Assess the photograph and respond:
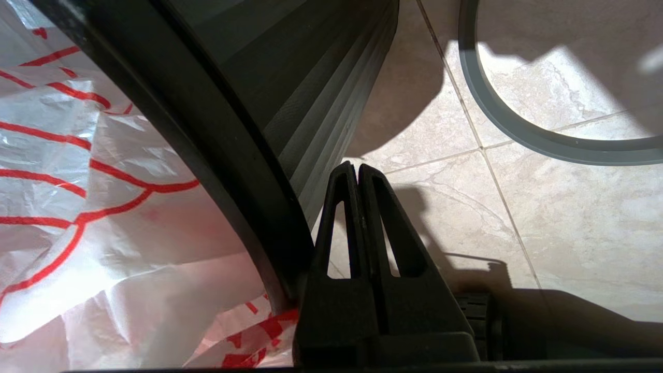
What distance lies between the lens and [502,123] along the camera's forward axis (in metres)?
0.309

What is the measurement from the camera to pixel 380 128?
1.234 ft

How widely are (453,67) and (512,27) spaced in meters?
0.054

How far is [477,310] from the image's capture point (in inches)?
17.76

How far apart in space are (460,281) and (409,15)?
38.5 cm

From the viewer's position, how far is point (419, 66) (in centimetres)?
31.5

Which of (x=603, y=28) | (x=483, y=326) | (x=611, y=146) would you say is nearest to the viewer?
(x=603, y=28)

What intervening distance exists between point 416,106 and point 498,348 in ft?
1.075

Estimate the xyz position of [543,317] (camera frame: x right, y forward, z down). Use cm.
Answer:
(31.5, 49.9, 19.5)

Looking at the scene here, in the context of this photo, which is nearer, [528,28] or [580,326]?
[528,28]

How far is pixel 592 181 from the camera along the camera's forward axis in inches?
13.08

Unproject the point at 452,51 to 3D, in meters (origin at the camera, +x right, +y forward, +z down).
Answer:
(0.106, 0.295, -0.121)

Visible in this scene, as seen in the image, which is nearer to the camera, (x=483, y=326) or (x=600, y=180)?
(x=600, y=180)

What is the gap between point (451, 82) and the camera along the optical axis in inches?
12.37

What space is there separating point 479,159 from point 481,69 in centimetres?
10.1

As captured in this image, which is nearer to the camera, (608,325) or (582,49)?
(582,49)

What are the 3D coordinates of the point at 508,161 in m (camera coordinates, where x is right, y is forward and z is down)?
(0.183, 0.349, -0.027)

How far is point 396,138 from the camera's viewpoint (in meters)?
0.378

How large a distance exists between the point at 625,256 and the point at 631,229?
46 millimetres

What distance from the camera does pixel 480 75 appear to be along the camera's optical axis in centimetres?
29.6

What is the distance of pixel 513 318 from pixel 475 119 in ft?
1.201

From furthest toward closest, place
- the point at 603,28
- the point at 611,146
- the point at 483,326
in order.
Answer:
1. the point at 483,326
2. the point at 611,146
3. the point at 603,28

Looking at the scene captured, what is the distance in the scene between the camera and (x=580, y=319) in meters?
0.475
